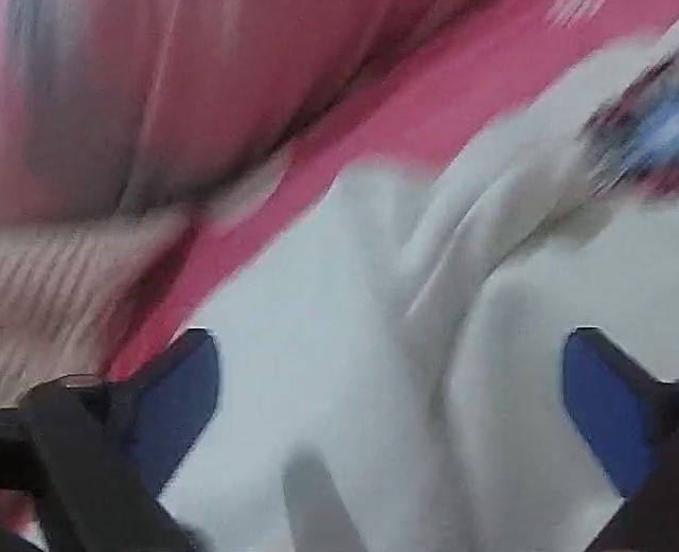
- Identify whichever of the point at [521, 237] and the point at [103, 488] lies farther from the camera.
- The point at [521, 237].
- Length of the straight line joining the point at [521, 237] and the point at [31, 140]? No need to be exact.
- 52 cm.
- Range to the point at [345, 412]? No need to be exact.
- 17 cm.
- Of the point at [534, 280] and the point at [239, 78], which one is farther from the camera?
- The point at [239, 78].
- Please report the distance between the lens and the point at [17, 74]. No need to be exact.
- 59 cm.
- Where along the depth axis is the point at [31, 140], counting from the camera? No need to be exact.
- 61 cm.
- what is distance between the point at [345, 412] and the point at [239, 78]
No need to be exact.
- 46 cm.
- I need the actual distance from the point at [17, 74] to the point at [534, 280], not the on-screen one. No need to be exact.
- 53 cm.
